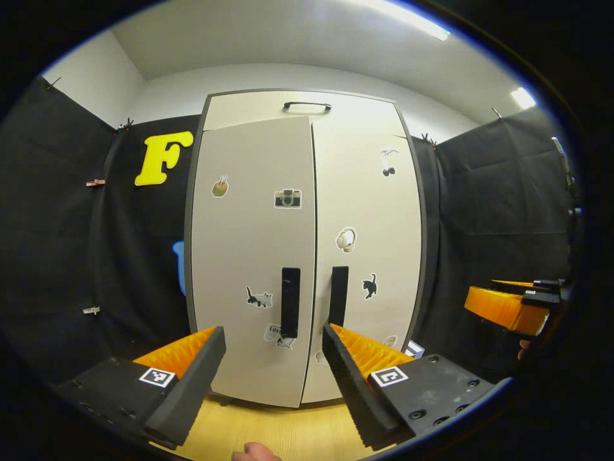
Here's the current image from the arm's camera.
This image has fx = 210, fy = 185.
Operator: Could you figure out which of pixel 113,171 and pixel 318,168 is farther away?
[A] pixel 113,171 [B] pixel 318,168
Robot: [A]
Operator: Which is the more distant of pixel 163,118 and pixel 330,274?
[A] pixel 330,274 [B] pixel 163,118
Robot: [B]
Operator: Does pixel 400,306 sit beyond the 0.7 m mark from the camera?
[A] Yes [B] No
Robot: [B]
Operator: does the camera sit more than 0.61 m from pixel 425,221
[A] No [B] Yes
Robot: [A]
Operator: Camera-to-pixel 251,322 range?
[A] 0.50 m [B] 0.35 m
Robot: [B]
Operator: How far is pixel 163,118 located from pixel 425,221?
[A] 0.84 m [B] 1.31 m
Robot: [B]
